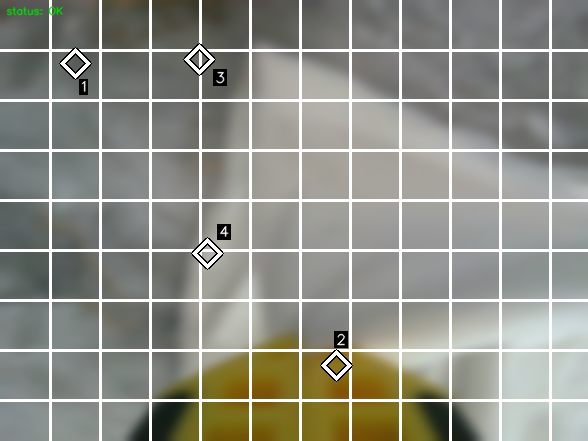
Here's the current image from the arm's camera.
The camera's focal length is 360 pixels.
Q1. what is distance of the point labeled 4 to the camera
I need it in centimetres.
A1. 17.0

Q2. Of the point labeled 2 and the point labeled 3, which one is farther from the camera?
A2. point labeled 3

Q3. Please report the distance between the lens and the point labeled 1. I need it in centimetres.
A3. 16.0

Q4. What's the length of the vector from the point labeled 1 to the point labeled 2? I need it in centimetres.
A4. 17.1

